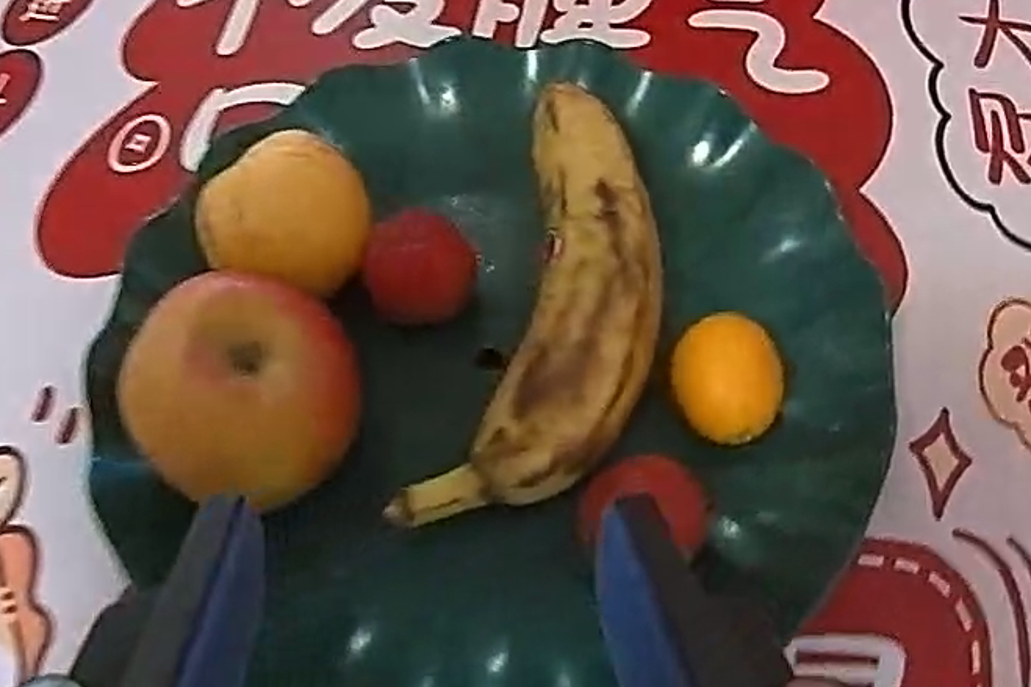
**If the screen darkens row by row starting at the top, which of the banana or the small red tomato at (420,262) goes dark first?**
the small red tomato

**To slide the orange at (723,376) toward the centre of the photo, which side of it should you push on, left or right?**
right

**In a horizontally flipped copy of this photo, which side of the banana would the small red tomato at (420,262) be on: right or left?**
right

**Would the right arm have the shorter reach to the orange at (723,376), if arms stood at the photo's left and right edges?**
yes

**From the camera's view, does putting your hand on the left side of the small red tomato at (420,262) and pushing move the small red tomato at (420,262) toward the banana?**
yes

**With y measured upward from the image's bottom edge, which of the orange at (723,376) or the small red tomato at (420,262) comes first when sorting by y descending?**
the small red tomato

